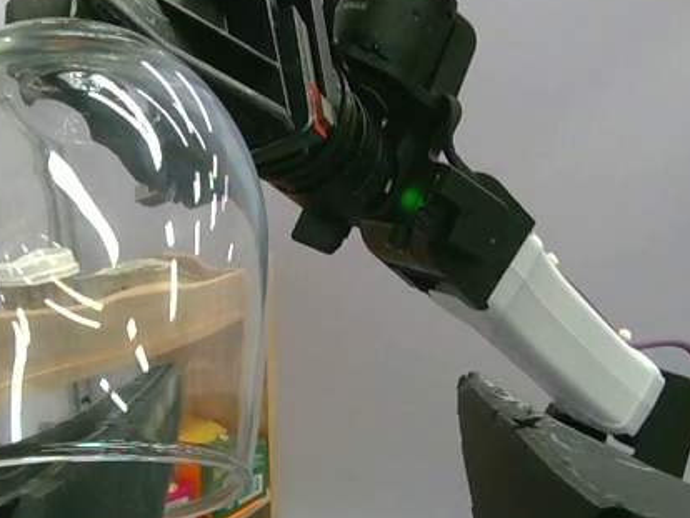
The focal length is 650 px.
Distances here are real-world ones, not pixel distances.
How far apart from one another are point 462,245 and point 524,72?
531 mm

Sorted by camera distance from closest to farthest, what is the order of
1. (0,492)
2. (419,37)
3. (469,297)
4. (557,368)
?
(0,492), (419,37), (469,297), (557,368)

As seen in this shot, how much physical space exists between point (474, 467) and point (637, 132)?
75.6 cm

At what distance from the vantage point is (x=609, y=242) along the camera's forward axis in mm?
812

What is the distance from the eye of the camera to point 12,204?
0.11m

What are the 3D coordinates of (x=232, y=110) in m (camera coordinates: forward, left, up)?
(0.197, 0.034, 0.044)

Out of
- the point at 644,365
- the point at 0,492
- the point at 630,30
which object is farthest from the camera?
the point at 630,30

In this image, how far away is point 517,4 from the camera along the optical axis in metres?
0.79

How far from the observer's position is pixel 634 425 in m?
0.43

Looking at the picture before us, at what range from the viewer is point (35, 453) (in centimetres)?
8.8

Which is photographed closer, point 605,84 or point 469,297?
point 469,297

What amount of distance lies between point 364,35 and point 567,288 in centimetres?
19.4

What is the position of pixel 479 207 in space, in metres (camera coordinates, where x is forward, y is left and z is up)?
(0.334, -0.068, 0.026)

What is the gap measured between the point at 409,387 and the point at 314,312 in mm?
166

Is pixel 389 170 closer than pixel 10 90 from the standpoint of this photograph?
No

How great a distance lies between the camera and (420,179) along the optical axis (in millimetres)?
326

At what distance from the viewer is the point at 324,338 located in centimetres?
89.1

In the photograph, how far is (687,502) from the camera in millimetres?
74

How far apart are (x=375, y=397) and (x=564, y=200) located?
35.6cm

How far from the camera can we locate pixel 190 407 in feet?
0.36

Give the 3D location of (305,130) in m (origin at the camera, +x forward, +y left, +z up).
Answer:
(0.214, 0.013, 0.041)

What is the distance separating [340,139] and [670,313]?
0.69 metres
